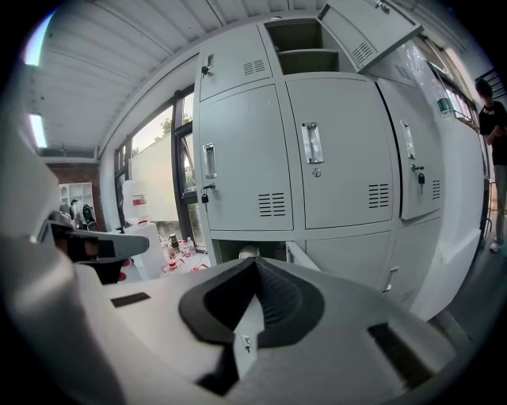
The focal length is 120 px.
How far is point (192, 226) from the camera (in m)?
1.405
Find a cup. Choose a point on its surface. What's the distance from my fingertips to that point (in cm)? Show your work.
Where the fingertips would meet: at (248, 255), depth ≈ 10.7 cm
Cup: at (247, 251), depth ≈ 42.3 cm
Forward = object depth - fingertip depth = 42.3 - 10.7 = 31.6 cm
Right of the fingertips ≈ -2.4 cm
Down from the fingertips ≈ 14.3 cm
Total distance = √(forward² + right² + down²) = √(31.6² + (-2.4)² + 14.3²) = 34.8 cm
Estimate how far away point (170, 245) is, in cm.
120.4
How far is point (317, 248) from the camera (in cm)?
29.1
